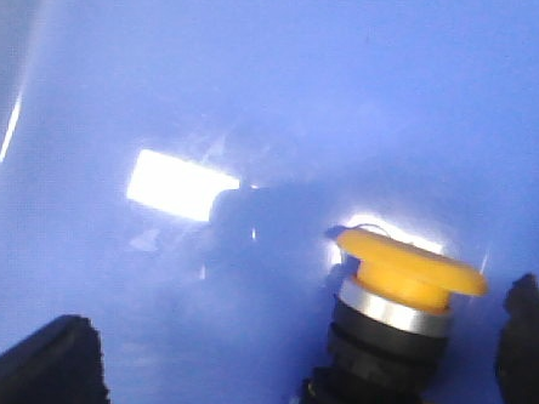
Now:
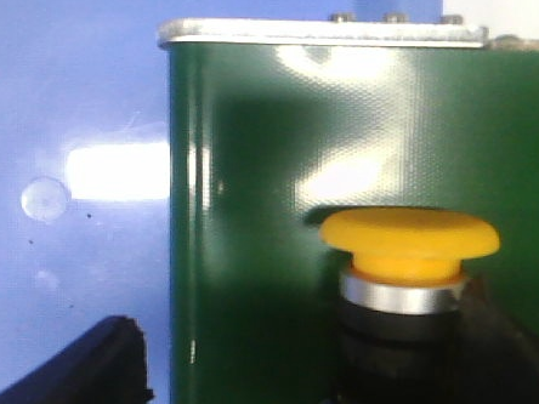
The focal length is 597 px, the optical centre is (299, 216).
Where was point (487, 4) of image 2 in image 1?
out of view
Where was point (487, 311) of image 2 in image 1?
on the gripper
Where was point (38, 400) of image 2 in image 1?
on the gripper
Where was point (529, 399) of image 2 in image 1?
on the gripper
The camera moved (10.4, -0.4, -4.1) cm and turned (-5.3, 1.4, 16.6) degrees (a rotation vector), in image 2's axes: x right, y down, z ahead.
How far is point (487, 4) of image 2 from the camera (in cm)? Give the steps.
In image 1: out of view, so can't triangulate
Depth ≈ 20.4 cm
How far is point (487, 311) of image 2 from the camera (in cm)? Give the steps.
In image 1: it moves with the camera, so can't triangulate
Depth ≈ 11.0 cm
